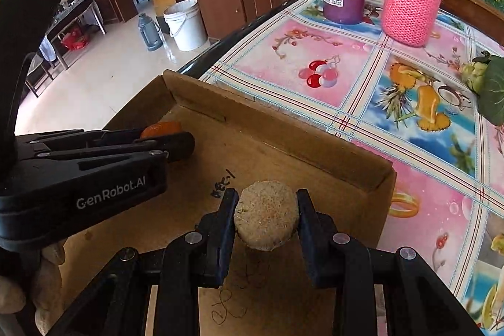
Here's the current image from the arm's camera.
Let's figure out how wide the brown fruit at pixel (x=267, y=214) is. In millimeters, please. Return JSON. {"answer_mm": 29}
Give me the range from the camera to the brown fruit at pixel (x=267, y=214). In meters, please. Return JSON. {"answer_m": 0.091}
